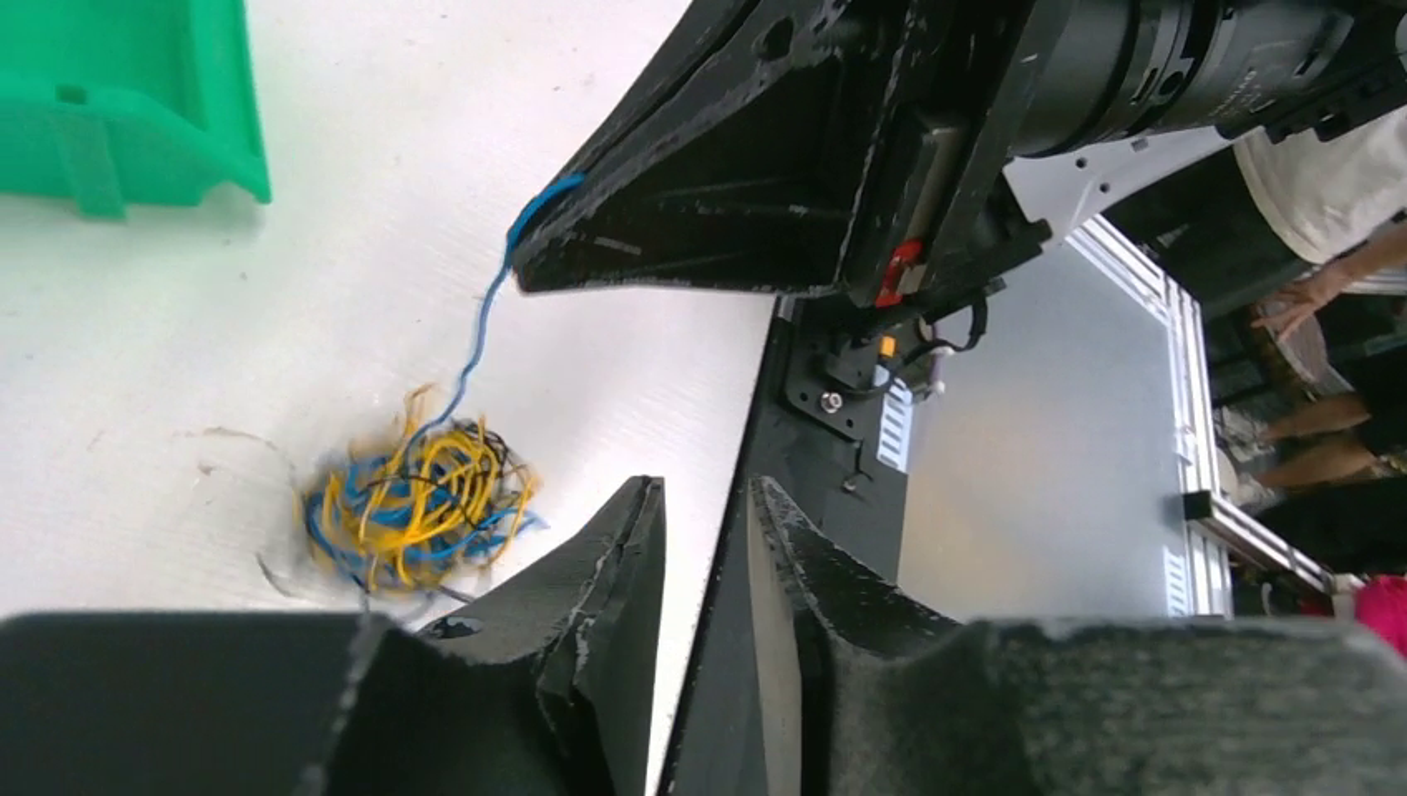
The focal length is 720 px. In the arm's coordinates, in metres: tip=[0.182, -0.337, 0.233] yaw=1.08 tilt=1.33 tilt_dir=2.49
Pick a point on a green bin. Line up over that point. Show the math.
Green bin: at (130, 115)
Where the gripper would land: (443, 608)
Offset right in the picture ≈ -0.142 m
Offset up in the picture ≈ 0.136 m
Picture right, in the arm's axes = (cos(yaw), sin(yaw)) = (cos(1.08), sin(1.08)) = (0.471, 0.882)
Picture up, in the arm's axes = (-sin(yaw), cos(yaw)) = (-0.882, 0.471)
Move = offset right × picture right + offset up × picture up = -0.142 × (0.471, 0.882) + 0.136 × (-0.882, 0.471) = (-0.187, -0.061) m
New position = tip + move = (0.182, -0.337) + (-0.187, -0.061) = (-0.005, -0.398) m
Length of the move = √((-0.187)² + (-0.061)²) = 0.197 m
Already lined up (within 0.02 m)? 0.197 ≥ 0.02, so no
